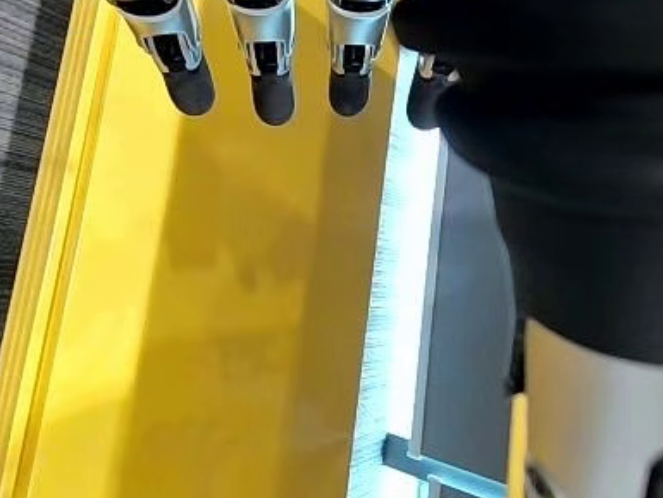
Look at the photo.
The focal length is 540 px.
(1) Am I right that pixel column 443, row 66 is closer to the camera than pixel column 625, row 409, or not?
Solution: no
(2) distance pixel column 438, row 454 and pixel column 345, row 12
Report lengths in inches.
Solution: 36.2
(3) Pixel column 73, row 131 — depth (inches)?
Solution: 13.7
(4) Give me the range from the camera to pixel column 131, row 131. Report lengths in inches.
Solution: 14.8
